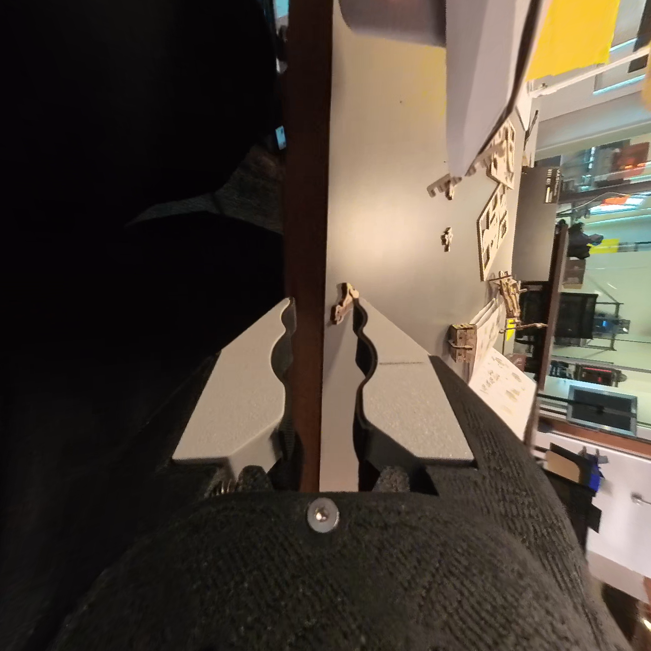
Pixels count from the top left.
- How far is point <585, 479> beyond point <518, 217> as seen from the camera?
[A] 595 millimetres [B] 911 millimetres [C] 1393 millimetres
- [C] 1393 millimetres
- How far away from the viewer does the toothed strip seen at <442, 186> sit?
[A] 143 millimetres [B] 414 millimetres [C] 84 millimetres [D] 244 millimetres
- [D] 244 millimetres
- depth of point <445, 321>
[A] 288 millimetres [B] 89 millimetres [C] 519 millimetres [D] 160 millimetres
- [A] 288 millimetres
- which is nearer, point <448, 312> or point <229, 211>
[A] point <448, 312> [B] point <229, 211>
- [A] point <448, 312>
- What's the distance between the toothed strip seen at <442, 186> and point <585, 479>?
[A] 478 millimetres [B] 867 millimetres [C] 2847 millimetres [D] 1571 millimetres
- [C] 2847 millimetres
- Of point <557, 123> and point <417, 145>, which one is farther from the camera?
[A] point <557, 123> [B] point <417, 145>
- [A] point <557, 123>
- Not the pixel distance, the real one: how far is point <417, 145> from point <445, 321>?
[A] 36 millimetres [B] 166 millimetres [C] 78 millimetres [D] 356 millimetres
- [B] 166 millimetres
